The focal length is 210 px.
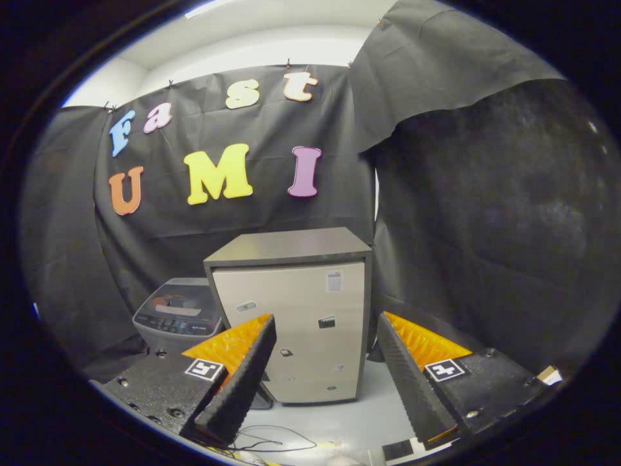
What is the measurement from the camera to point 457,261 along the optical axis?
523mm

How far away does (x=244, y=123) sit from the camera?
90.4cm

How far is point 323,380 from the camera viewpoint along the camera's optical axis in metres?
0.52

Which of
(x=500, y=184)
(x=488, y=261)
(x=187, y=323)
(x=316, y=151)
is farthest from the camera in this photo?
(x=316, y=151)

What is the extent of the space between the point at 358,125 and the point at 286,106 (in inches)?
15.70

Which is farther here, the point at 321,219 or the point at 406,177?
the point at 321,219

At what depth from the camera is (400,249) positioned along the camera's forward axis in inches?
33.62

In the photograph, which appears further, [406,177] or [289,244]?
[406,177]

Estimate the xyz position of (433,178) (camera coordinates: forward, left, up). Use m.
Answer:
(0.567, -0.391, 0.206)

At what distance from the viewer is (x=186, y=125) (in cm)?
84.6

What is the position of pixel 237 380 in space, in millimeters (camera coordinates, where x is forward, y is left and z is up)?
(65, 36, -75)

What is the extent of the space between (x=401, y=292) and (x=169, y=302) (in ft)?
3.37

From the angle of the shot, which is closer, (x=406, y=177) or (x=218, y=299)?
(x=218, y=299)

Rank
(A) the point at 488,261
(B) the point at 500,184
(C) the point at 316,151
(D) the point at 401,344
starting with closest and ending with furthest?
(D) the point at 401,344
(B) the point at 500,184
(A) the point at 488,261
(C) the point at 316,151

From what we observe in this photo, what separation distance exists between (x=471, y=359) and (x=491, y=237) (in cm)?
50.7

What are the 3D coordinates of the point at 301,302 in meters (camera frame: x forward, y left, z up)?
(0.448, 0.024, -0.180)

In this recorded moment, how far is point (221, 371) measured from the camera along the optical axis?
0.07m

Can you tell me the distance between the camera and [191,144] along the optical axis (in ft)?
2.90

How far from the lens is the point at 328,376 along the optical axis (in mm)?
520

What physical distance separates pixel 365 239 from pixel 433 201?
0.47 metres

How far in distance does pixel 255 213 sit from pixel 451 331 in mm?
1063

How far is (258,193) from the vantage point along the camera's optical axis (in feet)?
3.32

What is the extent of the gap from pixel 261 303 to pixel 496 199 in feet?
2.07
